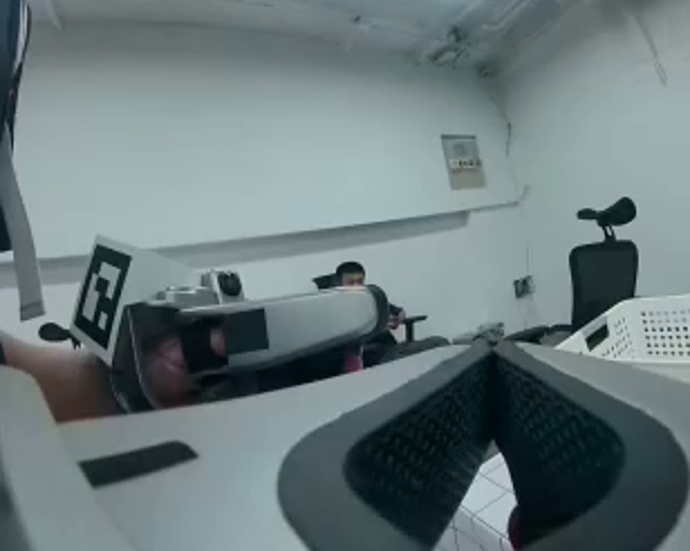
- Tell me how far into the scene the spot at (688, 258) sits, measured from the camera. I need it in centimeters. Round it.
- ~169 centimeters
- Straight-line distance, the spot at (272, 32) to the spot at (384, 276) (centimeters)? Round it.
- ~233 centimeters
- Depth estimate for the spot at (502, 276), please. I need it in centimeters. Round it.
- ~326 centimeters
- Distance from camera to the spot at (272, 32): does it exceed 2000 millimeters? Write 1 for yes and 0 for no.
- 1
